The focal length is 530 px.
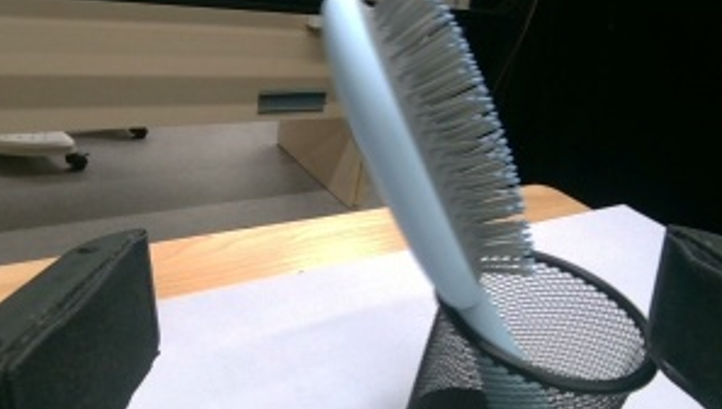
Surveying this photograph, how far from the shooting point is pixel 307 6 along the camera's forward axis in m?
1.06

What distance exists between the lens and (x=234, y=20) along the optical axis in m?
1.30

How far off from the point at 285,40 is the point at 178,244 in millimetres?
1092

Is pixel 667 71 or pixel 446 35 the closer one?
pixel 446 35

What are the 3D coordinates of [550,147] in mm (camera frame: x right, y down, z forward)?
(544, -164, 1535)

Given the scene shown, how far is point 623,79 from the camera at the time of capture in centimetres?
134.1

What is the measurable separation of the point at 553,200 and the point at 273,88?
1019 millimetres

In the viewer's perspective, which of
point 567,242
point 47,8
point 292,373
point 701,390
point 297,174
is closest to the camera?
point 701,390

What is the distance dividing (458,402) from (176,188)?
1.66 meters

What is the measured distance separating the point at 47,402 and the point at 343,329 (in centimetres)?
27.1

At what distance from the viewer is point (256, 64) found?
1.39 metres

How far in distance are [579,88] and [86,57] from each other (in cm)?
124.5

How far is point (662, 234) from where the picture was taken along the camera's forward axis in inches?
20.86

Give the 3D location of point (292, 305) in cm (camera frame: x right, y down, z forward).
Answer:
(-4.4, 6.5, 33.9)

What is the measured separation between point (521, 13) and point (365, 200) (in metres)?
0.77

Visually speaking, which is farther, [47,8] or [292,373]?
[47,8]

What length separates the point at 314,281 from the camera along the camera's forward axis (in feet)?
1.20

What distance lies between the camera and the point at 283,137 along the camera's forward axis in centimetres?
210.9

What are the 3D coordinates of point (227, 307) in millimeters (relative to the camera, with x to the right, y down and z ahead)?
(-83, 64, 325)

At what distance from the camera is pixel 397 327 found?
337 millimetres

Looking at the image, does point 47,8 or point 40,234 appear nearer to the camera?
point 47,8

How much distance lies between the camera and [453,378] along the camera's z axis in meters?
0.21

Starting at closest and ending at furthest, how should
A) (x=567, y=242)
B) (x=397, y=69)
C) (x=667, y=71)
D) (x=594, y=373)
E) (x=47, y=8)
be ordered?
(x=397, y=69) < (x=594, y=373) < (x=567, y=242) < (x=47, y=8) < (x=667, y=71)
